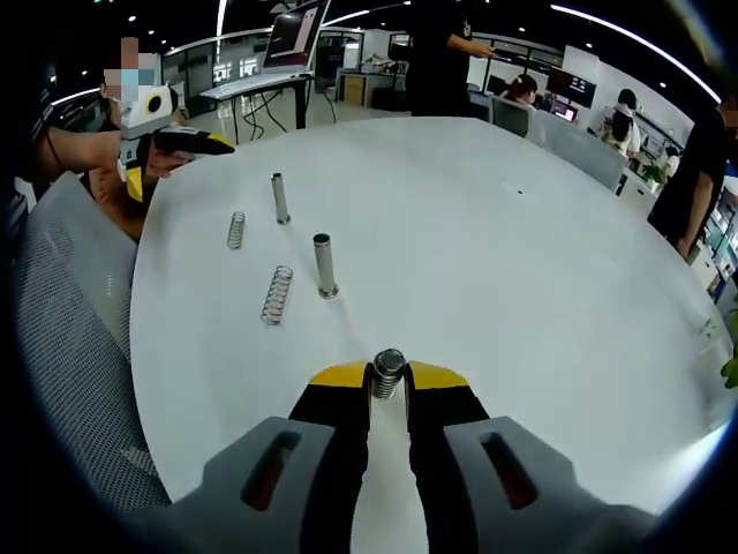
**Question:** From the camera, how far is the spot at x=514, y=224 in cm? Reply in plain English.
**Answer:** Estimated at 32.8 cm.

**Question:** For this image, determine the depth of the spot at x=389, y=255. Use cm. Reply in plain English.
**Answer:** 24.4 cm, roughly.

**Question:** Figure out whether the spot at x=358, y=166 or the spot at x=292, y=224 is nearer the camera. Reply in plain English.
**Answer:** The spot at x=292, y=224 is closer to the camera.

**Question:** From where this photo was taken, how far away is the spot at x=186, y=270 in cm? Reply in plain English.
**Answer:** That's 19.8 cm.

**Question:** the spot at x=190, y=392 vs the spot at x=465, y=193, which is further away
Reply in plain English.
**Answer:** The spot at x=465, y=193, I'd say.

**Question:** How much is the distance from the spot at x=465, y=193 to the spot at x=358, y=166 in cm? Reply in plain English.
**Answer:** My estimate is 19.5 cm.

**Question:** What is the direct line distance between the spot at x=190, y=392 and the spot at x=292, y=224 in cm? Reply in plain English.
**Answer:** They're about 20.8 cm apart.

